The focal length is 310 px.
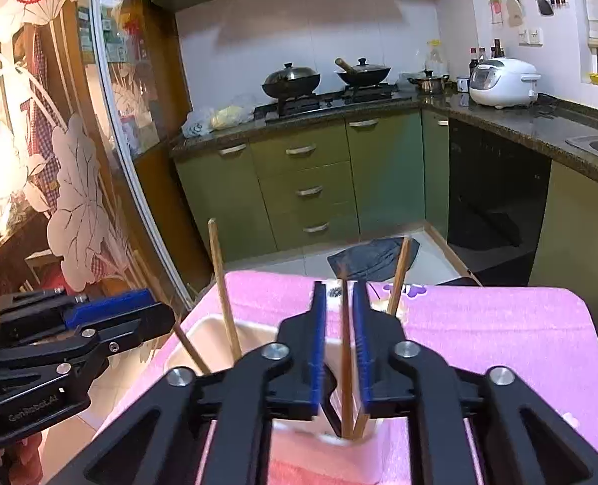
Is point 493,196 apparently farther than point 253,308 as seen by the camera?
Yes

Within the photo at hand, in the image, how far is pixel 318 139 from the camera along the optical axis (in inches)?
56.22

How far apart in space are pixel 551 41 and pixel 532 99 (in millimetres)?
358

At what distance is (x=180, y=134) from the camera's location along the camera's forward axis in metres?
1.593

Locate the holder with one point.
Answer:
[363,457]

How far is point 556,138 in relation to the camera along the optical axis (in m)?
0.617

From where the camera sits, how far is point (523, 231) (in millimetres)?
812

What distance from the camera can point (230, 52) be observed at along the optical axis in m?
1.650

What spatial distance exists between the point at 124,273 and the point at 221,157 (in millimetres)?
762

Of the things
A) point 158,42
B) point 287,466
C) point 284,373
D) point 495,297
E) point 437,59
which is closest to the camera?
point 284,373

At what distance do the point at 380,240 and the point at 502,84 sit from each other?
111.2 cm

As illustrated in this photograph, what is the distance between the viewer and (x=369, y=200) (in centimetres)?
162.9

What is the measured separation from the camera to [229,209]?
1.599 meters

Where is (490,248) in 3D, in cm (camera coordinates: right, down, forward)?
(76.2, 3.9, 106.6)

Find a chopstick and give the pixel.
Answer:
[346,363]

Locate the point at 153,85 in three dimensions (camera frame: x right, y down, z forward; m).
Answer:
(-0.794, -0.799, 1.342)

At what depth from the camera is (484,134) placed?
90.1 centimetres

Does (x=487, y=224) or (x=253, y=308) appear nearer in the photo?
(x=253, y=308)

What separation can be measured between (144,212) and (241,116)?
0.797 m
